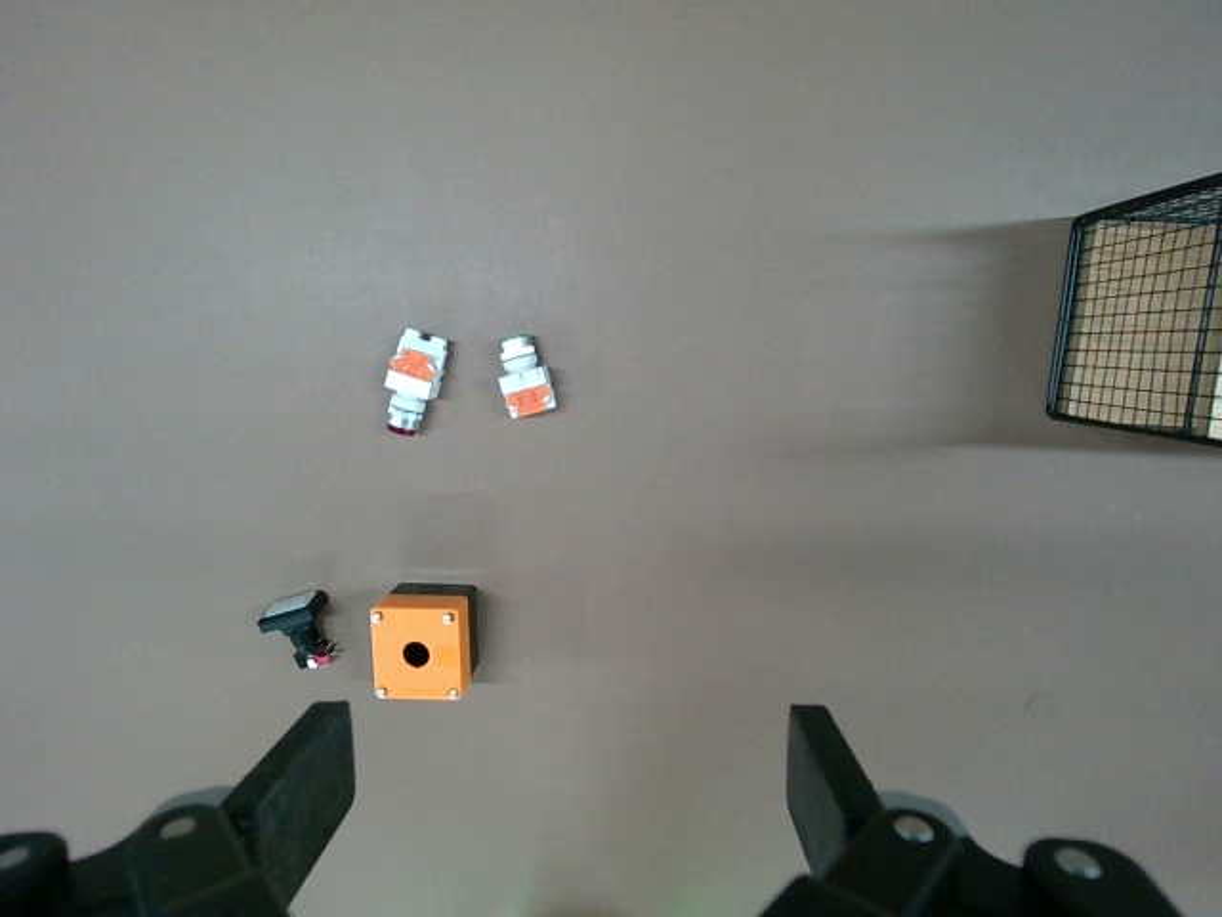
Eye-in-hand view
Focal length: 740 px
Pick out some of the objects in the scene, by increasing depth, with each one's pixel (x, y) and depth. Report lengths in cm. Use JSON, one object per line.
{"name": "black wire basket", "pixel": [1138, 335], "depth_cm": 55.5}
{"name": "orange box", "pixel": [422, 635], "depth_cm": 59.0}
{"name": "small black device", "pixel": [294, 616], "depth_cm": 62.7}

